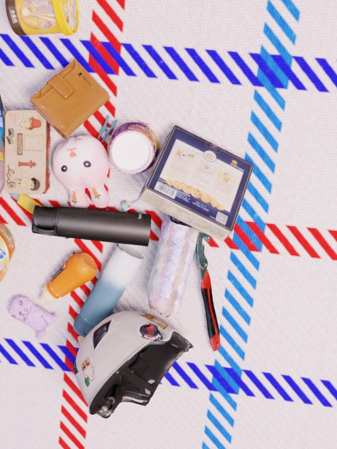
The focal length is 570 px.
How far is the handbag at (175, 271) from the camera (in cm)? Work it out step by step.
Opposite edges: (181, 224), (160, 314)
True span: about 18.8 cm
Apparent span = sqrt((181 - 160)^2 + (314 - 224)^2) = 92 px
Depth = focal length * true span / apparent span = 570 * 18.8 / 92 = 116.5 cm
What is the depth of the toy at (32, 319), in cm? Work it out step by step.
Opposite edges: (11, 298), (47, 326)
True span: about 10.3 cm
Apparent span = sqrt((47 - 11)^2 + (326 - 298)^2) = 46 px
Depth = focal length * true span / apparent span = 570 * 10.3 / 46 = 127.6 cm
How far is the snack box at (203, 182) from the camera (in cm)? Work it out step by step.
Opposite edges: (156, 162), (240, 205)
True span: about 18.3 cm
Apparent span = sqrt((240 - 156)^2 + (205 - 162)^2) = 94 px
Depth = focal length * true span / apparent span = 570 * 18.3 / 94 = 111.0 cm
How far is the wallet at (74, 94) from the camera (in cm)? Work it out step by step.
Opposite edges: (46, 121), (93, 77)
True span: about 12.6 cm
Apparent span = sqrt((93 - 46)^2 + (121 - 77)^2) = 64 px
Depth = focal length * true span / apparent span = 570 * 12.6 / 64 = 112.2 cm
